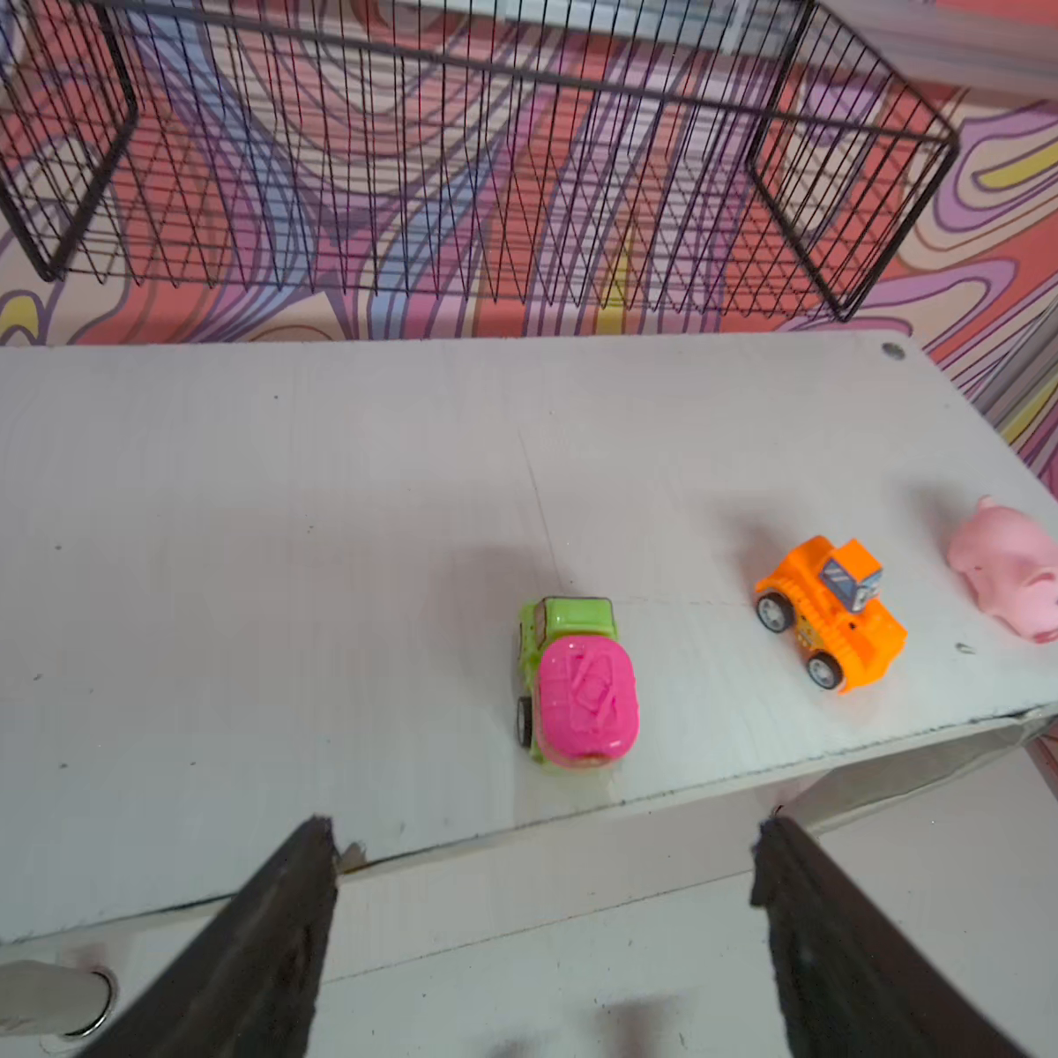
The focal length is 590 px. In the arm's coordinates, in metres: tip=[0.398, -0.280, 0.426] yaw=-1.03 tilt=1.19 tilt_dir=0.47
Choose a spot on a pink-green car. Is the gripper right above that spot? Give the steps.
Pink-green car: pixel (575, 681)
Spot straight below the gripper: (428, 1017)
Gap right in the picture ≈ 0.013 m
Gap up in the picture ≈ 0.043 m
Picture right, in the arm's axes = (cos(yaw), sin(yaw)) = (cos(-1.03), sin(-1.03)) = (0.515, -0.857)
Picture up, in the arm's axes = (-sin(yaw), cos(yaw)) = (0.857, 0.515)
Move = gap right * picture right + gap up * picture up = 0.013 * (0.515, -0.857) + 0.043 * (0.857, 0.515) = (0.044, 0.011) m
Goal = tip + move = (0.398, -0.280) + (0.044, 0.011) = (0.442, -0.269) m
Length of the move = sqrt(0.044^2 + 0.011^2) = 0.045 m
Lined up (within 0.02 m)? 0.045 >= 0.02, so no
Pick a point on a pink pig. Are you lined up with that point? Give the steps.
Pink pig: pixel (1023, 578)
Spot straight below the gripper: (428, 1017)
Gap right in the picture ≈ 0.177 m
Gap up in the picture ≈ 0.097 m
Picture right, in the arm's axes = (cos(yaw), sin(yaw)) = (cos(-1.03), sin(-1.03)) = (0.515, -0.857)
Picture up, in the arm's axes = (-sin(yaw), cos(yaw)) = (0.857, 0.515)
Move = gap right * picture right + gap up * picture up = 0.177 * (0.515, -0.857) + 0.097 * (0.857, 0.515) = (0.174, -0.102) m
Goal = tip + move = (0.398, -0.280) + (0.174, -0.102) = (0.572, -0.382) m
Length of the move = sqrt(0.174^2 + (-0.102)^2) = 0.202 m
Lined up (within 0.02 m)? 0.202 >= 0.02, so no
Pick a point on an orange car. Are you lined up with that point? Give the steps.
Orange car: pixel (830, 614)
Spot straight below the gripper: (428, 1017)
Gap right in the picture ≈ 0.100 m
Gap up in the picture ≈ 0.077 m
Picture right, in the arm's axes = (cos(yaw), sin(yaw)) = (cos(-1.03), sin(-1.03)) = (0.515, -0.857)
Picture up, in the arm's axes = (-sin(yaw), cos(yaw)) = (0.857, 0.515)
Move = gap right * picture right + gap up * picture up = 0.100 * (0.515, -0.857) + 0.077 * (0.857, 0.515) = (0.117, -0.046) m
Goal = tip + move = (0.398, -0.280) + (0.117, -0.046) = (0.515, -0.326) m
Length of the move = sqrt(0.117^2 + (-0.046)^2) = 0.126 m
Lined up (within 0.02 m)? 0.126 >= 0.02, so no
